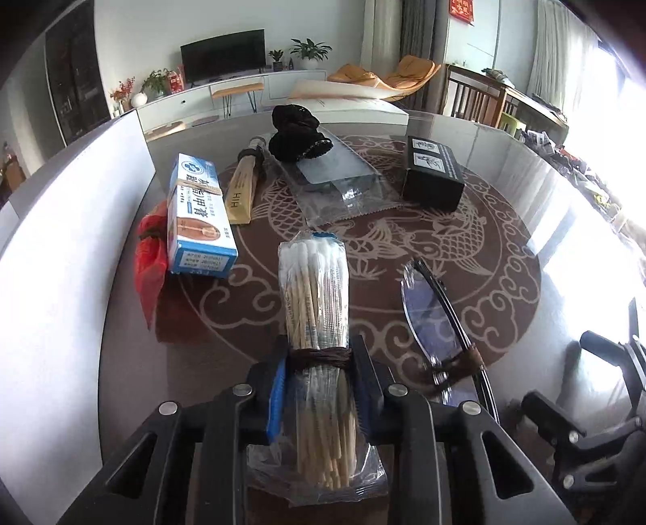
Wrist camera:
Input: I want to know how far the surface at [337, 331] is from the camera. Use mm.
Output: Close to 107 mm.
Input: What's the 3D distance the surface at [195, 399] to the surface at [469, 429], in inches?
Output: My estimate is 5 in.
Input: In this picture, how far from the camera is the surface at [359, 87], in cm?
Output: About 36 cm from the camera.
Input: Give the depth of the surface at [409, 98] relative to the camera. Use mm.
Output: I'd estimate 1880 mm.
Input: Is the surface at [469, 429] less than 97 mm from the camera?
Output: yes
